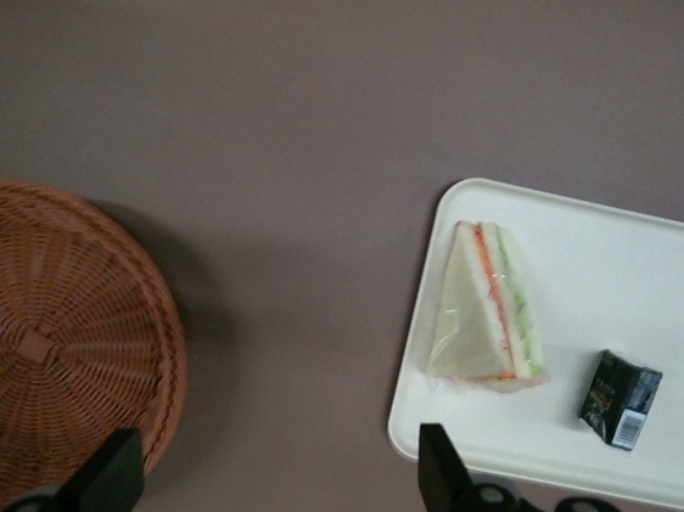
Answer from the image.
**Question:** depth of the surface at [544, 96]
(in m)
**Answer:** Roughly 0.420m from the viewpoint.

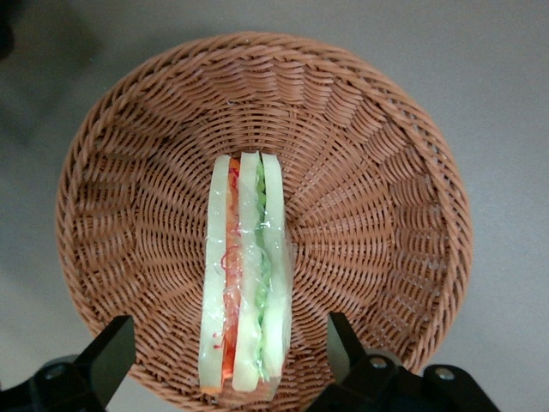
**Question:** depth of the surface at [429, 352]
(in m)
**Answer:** Roughly 0.233m from the viewpoint.

